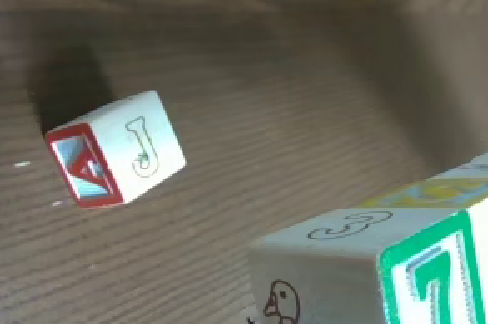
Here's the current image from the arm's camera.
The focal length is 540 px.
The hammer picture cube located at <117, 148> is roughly four centimetres across.
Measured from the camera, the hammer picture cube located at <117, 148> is seventeen centimetres away.
